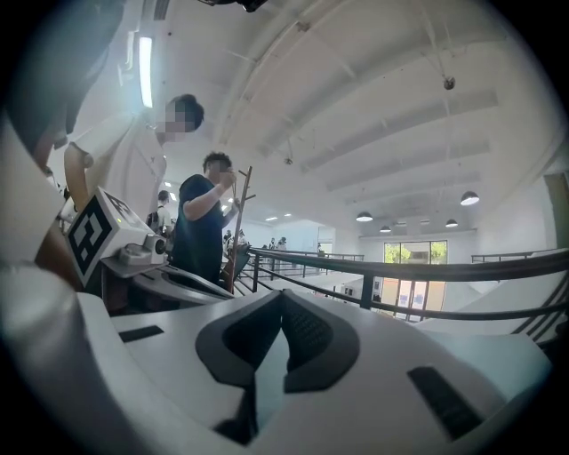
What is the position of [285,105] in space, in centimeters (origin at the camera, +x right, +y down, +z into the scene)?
(1.3, -232.7, 211.1)

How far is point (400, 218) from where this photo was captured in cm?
494.0

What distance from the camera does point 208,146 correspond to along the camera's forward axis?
9.235 feet

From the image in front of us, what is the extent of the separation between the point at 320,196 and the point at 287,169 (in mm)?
1693

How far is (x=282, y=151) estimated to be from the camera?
3.400 metres

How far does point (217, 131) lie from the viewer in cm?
252.0

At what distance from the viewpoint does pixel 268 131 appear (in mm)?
2766

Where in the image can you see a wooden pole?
(239, 219)

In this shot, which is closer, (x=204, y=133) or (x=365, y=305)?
(x=365, y=305)

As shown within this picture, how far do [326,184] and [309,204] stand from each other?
3.344ft

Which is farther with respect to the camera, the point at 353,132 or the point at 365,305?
the point at 353,132

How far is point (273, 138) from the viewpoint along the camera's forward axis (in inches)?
117.40

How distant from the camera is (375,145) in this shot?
2.708m

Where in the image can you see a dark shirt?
[203,223]

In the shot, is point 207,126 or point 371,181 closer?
point 207,126

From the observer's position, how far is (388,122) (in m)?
2.000

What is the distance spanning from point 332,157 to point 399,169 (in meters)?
2.037

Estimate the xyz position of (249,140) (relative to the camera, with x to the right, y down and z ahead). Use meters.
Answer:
(-0.916, -2.145, 3.058)

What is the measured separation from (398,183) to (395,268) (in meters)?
4.679
